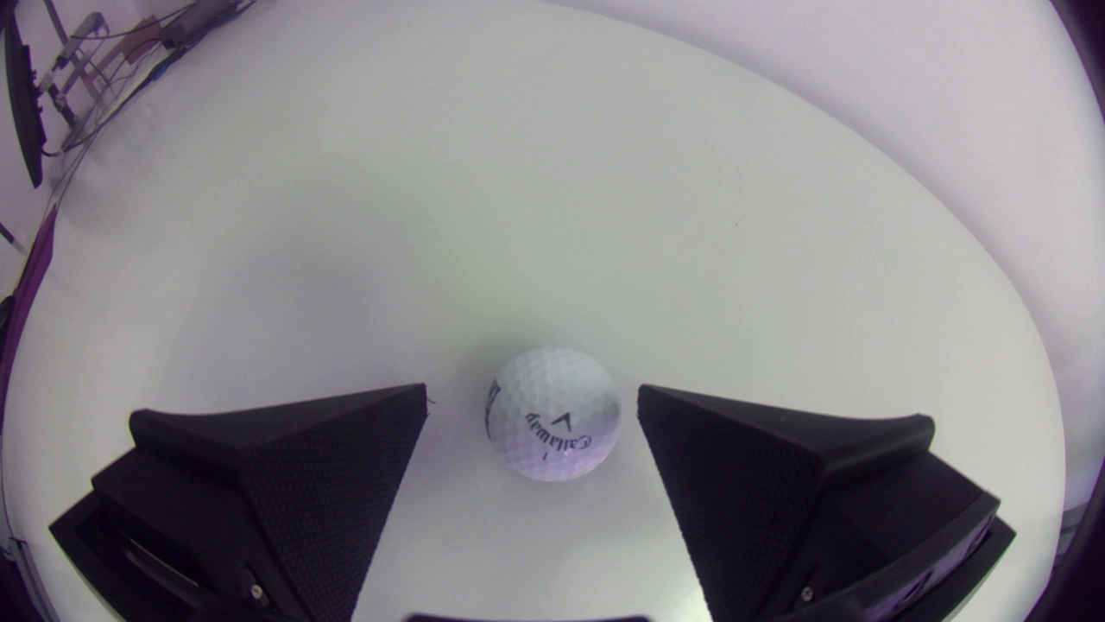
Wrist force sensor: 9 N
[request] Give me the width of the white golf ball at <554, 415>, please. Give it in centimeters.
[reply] 3.8
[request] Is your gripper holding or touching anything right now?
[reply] No, nothing.
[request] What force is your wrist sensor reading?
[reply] The wrist force sensor reads 9 N.
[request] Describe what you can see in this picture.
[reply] A white ball with dark printing sits on a pale surface between two black gripper fingers, with cables and a dark screen-like panel in the top left corner.
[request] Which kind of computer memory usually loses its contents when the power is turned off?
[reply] RAM
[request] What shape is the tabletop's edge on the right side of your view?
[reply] The tabletop's edge is curved on that side.
